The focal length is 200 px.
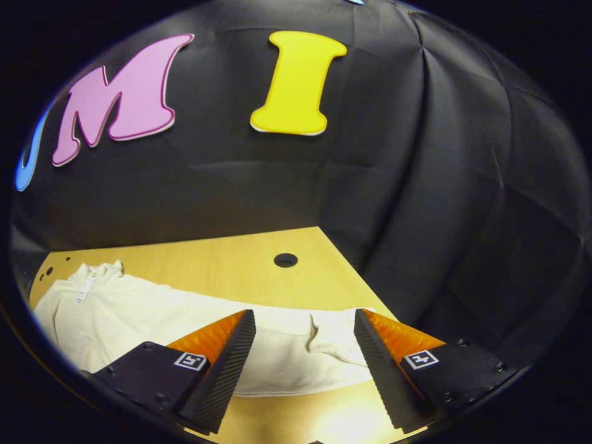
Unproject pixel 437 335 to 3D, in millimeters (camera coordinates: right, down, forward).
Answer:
(441, 398, 396)

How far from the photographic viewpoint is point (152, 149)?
11.52 inches

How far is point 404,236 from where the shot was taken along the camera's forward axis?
1.490 feet

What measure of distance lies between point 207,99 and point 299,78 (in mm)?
188

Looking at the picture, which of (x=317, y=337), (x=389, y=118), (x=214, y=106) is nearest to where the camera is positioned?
(x=317, y=337)

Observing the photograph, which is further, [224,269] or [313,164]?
[313,164]

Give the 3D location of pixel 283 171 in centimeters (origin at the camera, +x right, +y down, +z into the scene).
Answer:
(-2.7, -13.1, 43.5)

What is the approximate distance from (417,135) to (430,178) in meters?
0.128

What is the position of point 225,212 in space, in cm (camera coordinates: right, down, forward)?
(-16.9, -2.7, 45.2)

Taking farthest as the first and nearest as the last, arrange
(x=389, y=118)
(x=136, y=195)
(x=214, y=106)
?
(x=389, y=118)
(x=136, y=195)
(x=214, y=106)

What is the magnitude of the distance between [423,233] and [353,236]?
7.90 inches

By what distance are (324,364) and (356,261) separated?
1.367 feet

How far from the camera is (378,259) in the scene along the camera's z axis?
1.681ft

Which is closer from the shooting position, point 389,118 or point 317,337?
point 317,337

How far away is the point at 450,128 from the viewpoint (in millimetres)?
311

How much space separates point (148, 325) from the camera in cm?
21.2

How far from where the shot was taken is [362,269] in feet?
1.850

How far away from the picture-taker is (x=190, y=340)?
8.6cm

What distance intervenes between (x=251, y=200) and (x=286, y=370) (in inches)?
15.57

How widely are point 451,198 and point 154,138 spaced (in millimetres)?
664

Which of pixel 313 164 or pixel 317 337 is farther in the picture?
pixel 313 164

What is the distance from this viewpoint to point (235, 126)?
0.334 metres

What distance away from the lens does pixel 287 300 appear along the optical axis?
0.306m
